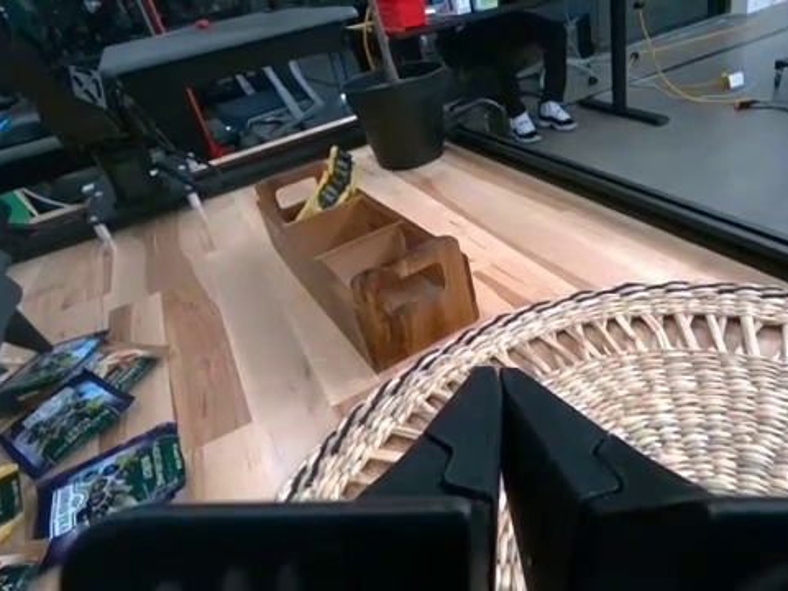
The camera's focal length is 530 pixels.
### How much more forward travel do the fingers need to be level with the round wicker tray at (785, 391) in cm?
Looks like 12.5 cm.

### How much more forward travel do the fingers need to be level with the narrow wooden box at (384, 273) in cm?
Looks like 19.6 cm.

### Up or down in the image to point at the round wicker tray at (785, 391)?
Down from the camera's view.

